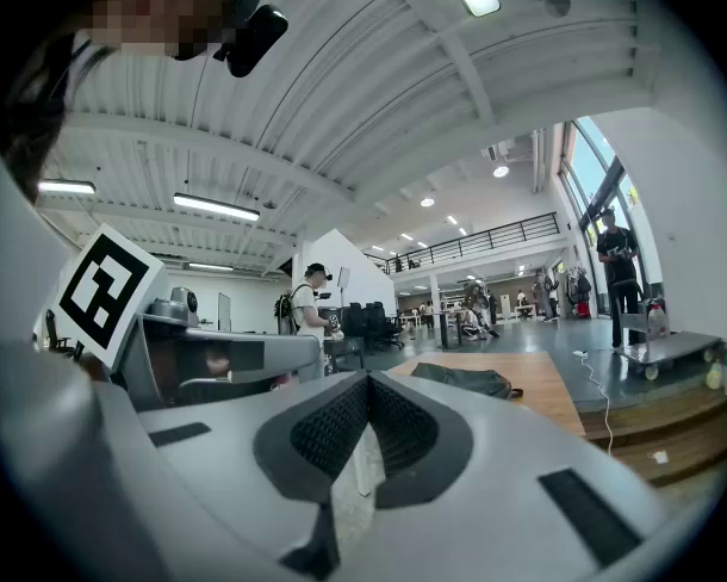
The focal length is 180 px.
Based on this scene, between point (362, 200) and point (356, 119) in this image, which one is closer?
point (356, 119)

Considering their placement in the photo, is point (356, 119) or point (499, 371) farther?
point (356, 119)

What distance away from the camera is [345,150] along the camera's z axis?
67.64 inches

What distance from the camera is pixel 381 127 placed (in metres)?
1.412

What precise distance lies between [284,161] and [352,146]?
801 mm

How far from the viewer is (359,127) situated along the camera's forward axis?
4.621ft

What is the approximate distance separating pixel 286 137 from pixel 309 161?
42.4 cm

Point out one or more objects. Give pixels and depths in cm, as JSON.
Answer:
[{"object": "backpack", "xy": [460, 376], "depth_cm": 78.1}]

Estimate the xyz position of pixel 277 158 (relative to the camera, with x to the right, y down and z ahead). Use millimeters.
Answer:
(-996, -1500, 1649)

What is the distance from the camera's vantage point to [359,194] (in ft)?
7.703

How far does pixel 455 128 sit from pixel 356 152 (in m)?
1.113

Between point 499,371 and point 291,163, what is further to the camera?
point 291,163

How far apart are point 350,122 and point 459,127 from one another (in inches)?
43.50

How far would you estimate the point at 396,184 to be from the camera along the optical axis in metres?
1.990

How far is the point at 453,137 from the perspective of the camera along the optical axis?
1369 mm

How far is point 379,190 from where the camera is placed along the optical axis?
2104mm

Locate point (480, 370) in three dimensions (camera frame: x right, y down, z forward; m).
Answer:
(0.721, 0.497, 0.943)

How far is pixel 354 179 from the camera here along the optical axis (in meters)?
2.210
